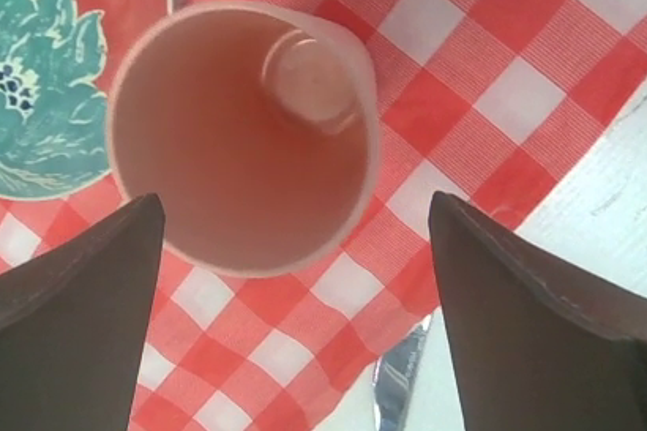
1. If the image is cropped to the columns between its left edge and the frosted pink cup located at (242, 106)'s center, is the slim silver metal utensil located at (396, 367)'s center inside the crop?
no
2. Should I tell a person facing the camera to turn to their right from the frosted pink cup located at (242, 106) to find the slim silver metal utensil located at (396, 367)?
no
